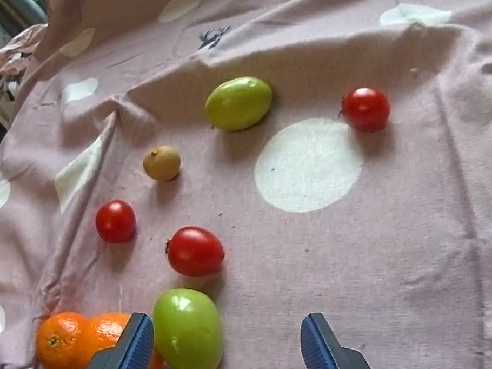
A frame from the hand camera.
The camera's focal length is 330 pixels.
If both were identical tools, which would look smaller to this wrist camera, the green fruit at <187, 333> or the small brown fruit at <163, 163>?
the small brown fruit
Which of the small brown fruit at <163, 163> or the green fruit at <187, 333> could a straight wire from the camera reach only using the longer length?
the small brown fruit
